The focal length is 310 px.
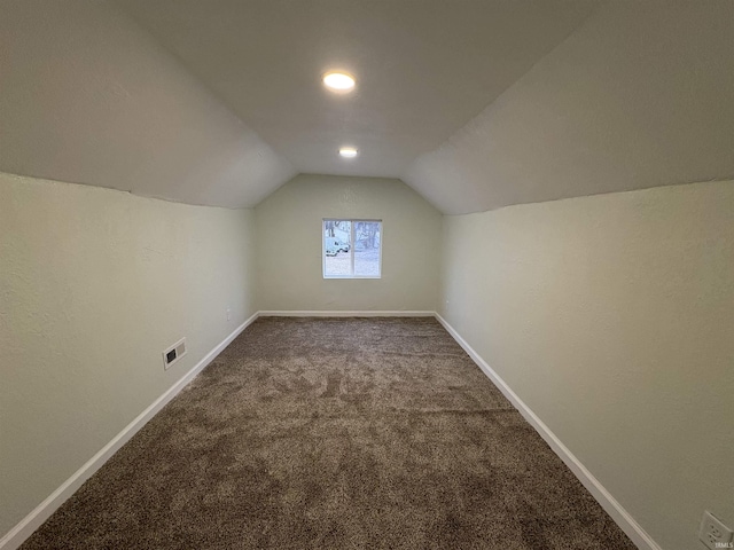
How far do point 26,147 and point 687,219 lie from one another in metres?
2.62

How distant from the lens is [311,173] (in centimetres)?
452

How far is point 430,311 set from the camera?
5055mm

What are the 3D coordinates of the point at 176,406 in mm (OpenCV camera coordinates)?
(-1502, 1033, 2459)

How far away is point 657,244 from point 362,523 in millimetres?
1838

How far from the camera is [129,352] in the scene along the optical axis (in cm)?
207

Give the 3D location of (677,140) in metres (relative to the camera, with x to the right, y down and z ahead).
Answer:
(1.07, -0.47, 1.08)

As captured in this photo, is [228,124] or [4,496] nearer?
[4,496]

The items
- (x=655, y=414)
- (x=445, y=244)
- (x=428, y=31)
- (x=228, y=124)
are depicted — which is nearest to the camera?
(x=428, y=31)

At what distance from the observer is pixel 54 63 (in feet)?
3.42

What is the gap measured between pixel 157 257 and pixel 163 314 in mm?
452

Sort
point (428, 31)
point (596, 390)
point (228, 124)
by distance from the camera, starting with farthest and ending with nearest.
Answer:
point (228, 124)
point (596, 390)
point (428, 31)

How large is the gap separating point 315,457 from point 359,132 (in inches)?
89.6

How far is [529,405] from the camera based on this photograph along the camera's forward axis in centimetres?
233

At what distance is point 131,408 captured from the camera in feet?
6.88

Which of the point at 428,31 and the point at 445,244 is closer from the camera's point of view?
the point at 428,31

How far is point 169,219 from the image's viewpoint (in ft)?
8.23

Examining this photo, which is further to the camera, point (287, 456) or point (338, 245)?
point (338, 245)

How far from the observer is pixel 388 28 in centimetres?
112

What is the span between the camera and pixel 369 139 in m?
2.55

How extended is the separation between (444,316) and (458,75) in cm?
362

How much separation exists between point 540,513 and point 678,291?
1228 mm

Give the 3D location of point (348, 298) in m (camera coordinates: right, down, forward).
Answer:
(-0.30, 0.37, 4.98)
